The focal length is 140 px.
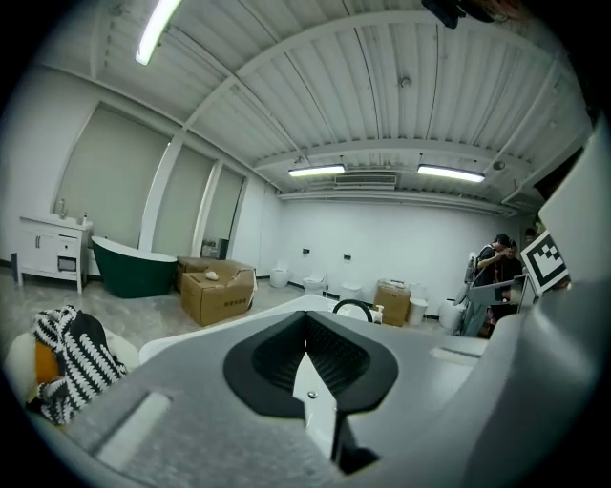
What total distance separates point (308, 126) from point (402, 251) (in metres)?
3.13

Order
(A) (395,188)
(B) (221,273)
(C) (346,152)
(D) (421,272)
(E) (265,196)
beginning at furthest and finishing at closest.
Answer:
(E) (265,196) → (A) (395,188) → (D) (421,272) → (C) (346,152) → (B) (221,273)

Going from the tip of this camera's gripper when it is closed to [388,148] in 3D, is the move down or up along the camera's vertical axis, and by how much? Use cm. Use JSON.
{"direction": "up", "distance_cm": 145.8}

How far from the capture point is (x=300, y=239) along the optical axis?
162.63 inches

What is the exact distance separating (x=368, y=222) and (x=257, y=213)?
286.9cm

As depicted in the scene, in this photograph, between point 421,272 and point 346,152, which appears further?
point 421,272

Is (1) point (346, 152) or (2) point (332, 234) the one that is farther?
(2) point (332, 234)

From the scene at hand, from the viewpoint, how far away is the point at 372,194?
2962mm

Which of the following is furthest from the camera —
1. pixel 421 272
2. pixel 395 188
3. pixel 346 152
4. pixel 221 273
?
pixel 395 188

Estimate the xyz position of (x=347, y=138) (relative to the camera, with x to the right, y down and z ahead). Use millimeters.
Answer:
(694, -1698, 2028)

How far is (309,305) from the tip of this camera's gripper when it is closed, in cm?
144.9

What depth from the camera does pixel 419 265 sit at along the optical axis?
8.944 ft

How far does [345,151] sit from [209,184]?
2.66m

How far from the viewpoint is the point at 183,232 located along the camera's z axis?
91.54 inches

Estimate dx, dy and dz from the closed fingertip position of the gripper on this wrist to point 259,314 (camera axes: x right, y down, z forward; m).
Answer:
(-0.303, 0.417, 0.756)

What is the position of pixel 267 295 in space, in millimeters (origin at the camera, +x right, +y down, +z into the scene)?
(-774, 1138, 2908)

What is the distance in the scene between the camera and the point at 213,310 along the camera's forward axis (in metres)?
1.39

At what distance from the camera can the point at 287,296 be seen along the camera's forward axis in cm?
307.0

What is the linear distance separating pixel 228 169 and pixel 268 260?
2.70 metres

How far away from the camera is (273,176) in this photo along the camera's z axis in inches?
144.78

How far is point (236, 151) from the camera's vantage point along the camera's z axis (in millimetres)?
2614

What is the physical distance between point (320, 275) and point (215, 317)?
2.43m

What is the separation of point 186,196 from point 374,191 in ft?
12.69

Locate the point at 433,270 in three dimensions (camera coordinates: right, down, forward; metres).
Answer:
(2.868, 0.624, 2.563)

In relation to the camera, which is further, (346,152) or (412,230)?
(412,230)

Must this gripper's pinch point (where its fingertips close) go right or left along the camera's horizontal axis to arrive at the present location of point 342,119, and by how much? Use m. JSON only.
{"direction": "right", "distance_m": 0.532}

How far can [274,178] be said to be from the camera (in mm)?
3740
